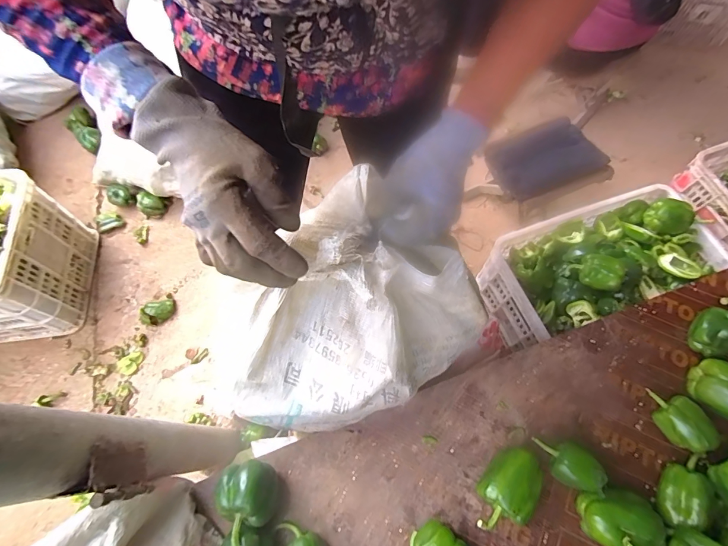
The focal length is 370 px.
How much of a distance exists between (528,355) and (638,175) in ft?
3.55

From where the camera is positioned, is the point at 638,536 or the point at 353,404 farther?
the point at 638,536

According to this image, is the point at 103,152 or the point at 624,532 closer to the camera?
the point at 624,532

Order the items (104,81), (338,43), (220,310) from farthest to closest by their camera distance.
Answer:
(220,310) > (338,43) > (104,81)

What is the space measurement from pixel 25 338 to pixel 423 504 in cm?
114.5

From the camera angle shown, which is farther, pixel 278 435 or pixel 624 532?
pixel 278 435

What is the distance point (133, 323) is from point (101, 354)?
0.11m

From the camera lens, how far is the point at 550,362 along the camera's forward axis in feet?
2.27

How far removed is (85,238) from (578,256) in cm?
139.5

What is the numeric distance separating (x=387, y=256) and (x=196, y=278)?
95.4 cm

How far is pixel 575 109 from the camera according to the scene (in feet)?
4.67

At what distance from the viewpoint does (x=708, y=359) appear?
2.148ft

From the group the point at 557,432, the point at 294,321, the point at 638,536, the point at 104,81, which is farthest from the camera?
the point at 557,432

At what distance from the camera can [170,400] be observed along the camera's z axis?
3.193 feet

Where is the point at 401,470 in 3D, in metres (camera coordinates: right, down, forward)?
(0.061, 0.324, 0.606)

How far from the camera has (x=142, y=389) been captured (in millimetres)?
987

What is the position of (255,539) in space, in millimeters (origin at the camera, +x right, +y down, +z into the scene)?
(-153, 374, 519)

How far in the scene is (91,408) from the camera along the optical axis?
3.170ft

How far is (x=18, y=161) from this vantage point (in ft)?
3.95

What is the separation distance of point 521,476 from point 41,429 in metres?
0.59

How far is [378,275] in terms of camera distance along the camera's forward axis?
360 millimetres

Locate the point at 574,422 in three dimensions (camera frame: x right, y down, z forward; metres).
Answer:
(0.368, 0.262, 0.647)

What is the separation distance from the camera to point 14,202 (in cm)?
90.5
